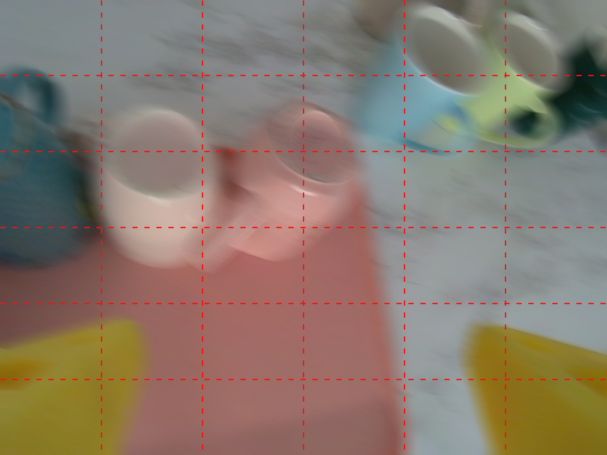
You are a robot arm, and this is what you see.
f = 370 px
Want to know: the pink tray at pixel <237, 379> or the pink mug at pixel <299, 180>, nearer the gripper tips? the pink mug
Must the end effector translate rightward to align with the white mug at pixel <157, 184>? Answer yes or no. no
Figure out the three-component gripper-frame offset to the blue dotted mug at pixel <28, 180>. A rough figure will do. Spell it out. thirteen centimetres left, one centimetre up, nine centimetres forward
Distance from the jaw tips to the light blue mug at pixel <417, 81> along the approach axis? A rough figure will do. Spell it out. twenty-three centimetres
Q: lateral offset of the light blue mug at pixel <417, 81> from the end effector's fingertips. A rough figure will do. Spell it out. eight centimetres right
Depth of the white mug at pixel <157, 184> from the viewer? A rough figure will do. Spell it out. eighteen centimetres
